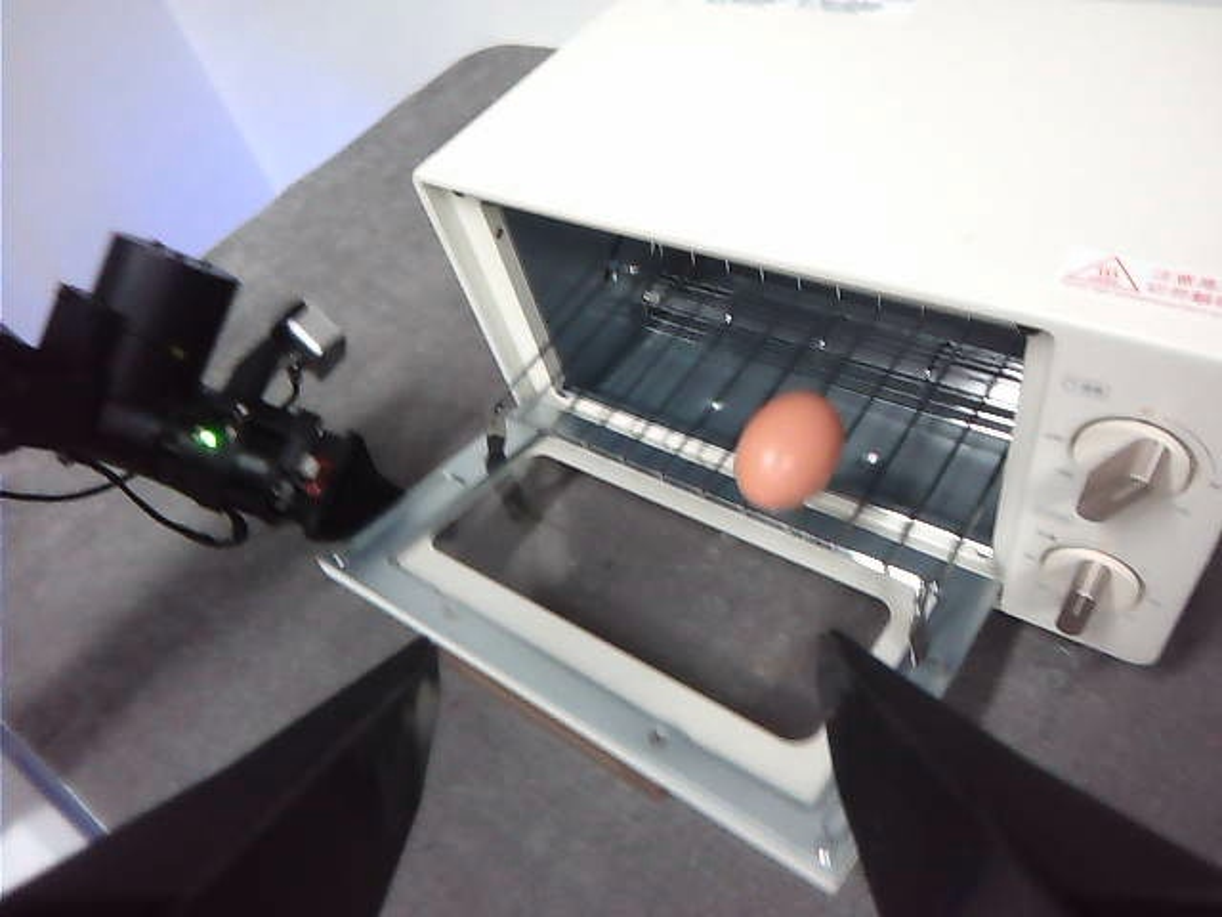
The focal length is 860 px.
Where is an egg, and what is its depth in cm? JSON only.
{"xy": [787, 457], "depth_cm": 37.3}
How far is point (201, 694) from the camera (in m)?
0.49
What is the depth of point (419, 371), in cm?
63.4
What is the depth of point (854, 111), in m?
0.36
